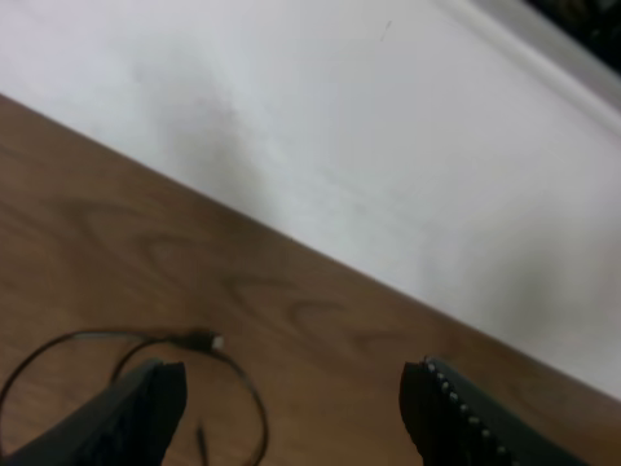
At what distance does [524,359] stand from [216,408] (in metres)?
0.56

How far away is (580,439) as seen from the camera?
2.344ft

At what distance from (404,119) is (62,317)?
396mm

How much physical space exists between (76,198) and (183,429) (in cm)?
28.4

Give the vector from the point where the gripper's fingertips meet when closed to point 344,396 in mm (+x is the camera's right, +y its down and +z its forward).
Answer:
(47, 173, 437)

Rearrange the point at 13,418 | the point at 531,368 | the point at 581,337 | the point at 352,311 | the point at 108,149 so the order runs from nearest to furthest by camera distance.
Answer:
1. the point at 13,418
2. the point at 108,149
3. the point at 352,311
4. the point at 581,337
5. the point at 531,368

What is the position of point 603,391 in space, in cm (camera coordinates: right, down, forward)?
(55.2, 29.9, 80.2)

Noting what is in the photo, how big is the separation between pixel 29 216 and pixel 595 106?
569mm

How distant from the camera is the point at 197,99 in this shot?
445mm

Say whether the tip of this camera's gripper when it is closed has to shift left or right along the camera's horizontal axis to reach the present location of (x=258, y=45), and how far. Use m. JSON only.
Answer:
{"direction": "left", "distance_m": 0.044}

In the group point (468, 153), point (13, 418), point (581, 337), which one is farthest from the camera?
point (581, 337)

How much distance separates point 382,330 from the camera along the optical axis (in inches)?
24.11

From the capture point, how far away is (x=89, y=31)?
0.41 metres

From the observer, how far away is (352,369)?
0.56 metres

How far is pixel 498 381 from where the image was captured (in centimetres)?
68.4

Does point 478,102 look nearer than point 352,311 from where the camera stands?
Yes

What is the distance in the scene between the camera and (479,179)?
46.1 cm

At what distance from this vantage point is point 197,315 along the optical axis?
485 millimetres

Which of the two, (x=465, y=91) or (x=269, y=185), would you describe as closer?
(x=465, y=91)

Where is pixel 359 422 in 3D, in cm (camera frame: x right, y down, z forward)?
(6.0, 23.7, 52.5)

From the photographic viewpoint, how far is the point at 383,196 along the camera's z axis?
50.6 cm

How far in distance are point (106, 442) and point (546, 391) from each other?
0.83 metres

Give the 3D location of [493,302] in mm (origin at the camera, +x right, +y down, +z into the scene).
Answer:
(274, 104, 637)

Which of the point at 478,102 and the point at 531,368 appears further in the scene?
the point at 531,368

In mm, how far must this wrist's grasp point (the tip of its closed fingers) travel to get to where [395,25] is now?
338

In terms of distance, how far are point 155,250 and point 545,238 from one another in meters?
0.47

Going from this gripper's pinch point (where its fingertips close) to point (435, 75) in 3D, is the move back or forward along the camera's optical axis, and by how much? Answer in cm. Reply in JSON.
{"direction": "forward", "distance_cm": 28.3}
